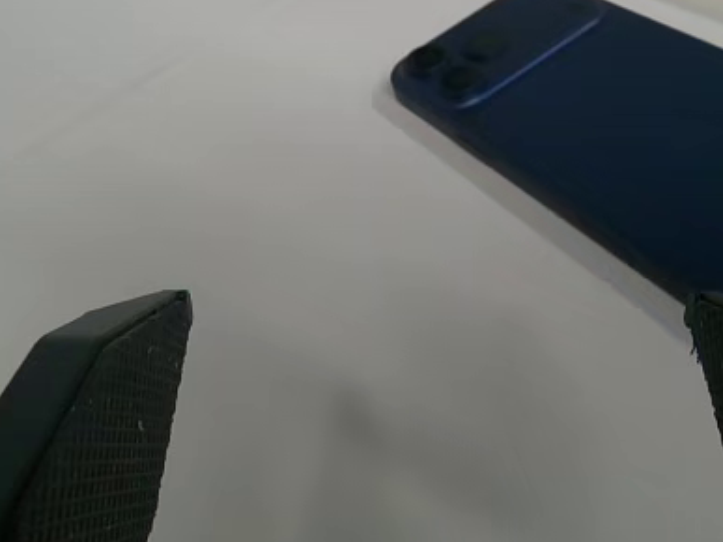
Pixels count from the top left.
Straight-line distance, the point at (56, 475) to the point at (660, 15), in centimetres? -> 23.8 cm
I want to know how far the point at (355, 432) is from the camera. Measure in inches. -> 6.2 in
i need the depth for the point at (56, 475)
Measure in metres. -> 0.063 m
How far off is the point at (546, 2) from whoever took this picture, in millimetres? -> 252 mm
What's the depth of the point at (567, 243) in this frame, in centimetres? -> 18.9 cm
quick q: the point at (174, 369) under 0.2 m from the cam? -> yes
